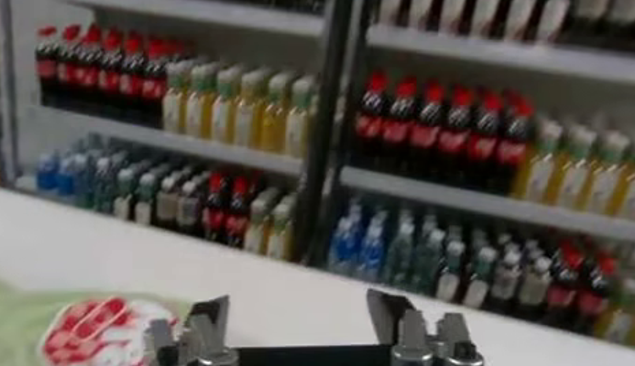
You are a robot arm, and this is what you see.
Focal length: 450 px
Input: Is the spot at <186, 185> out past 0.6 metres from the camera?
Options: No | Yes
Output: Yes
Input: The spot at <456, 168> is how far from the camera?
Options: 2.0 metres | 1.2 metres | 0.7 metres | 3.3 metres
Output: 1.2 metres
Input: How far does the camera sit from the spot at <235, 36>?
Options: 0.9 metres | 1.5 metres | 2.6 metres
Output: 1.5 metres
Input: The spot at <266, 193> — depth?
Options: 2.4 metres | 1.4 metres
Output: 1.4 metres
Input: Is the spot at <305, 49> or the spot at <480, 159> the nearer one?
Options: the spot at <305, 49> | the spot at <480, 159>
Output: the spot at <480, 159>
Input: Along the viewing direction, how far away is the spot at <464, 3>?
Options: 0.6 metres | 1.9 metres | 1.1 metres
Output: 1.1 metres
